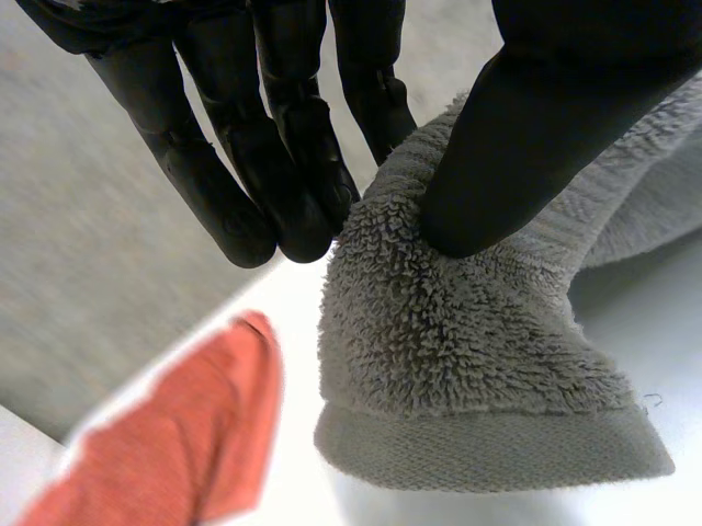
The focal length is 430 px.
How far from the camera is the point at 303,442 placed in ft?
1.122

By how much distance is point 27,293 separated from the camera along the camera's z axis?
0.570m

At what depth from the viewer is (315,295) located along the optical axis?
51.8 centimetres

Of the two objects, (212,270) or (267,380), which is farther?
(212,270)

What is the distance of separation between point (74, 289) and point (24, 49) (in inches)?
11.84

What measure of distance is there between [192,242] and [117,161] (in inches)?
5.76

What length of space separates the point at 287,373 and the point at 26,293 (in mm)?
406

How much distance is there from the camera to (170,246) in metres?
0.629

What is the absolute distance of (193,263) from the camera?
64.9cm

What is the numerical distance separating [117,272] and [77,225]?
8.1 centimetres

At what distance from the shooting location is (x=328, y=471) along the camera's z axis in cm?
31.1

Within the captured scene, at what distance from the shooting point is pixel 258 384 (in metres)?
0.413

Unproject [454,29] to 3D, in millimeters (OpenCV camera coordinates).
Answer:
(174, -403, 725)

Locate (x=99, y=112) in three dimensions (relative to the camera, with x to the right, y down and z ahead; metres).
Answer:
(-0.324, -0.198, 0.548)

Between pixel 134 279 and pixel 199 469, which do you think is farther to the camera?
pixel 134 279

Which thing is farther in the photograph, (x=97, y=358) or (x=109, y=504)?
(x=97, y=358)

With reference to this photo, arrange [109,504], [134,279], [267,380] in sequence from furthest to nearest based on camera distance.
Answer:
[134,279] → [267,380] → [109,504]

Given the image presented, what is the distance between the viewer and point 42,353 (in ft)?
1.952

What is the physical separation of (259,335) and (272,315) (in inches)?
2.89

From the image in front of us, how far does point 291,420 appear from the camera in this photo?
36.8 centimetres

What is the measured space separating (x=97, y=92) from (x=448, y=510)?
0.601 m

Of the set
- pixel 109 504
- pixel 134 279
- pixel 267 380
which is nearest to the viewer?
pixel 109 504

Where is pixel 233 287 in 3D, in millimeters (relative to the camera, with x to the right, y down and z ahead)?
(-189, 33, 683)
